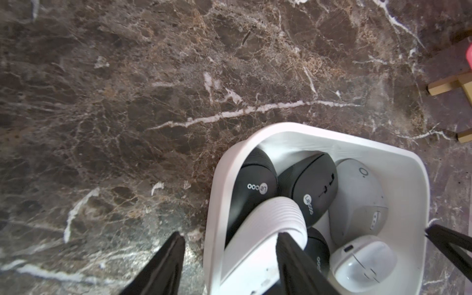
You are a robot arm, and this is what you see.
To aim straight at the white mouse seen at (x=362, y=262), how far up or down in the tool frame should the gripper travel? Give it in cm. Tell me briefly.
Go 7.6 cm down.
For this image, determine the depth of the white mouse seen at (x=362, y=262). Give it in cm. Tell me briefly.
I'd estimate 15.8 cm.
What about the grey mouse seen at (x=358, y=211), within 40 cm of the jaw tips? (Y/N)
Y
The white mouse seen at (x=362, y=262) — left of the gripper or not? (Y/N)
N
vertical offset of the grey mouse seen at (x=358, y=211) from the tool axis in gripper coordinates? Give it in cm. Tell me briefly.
Move the gripper 5.8 cm down.
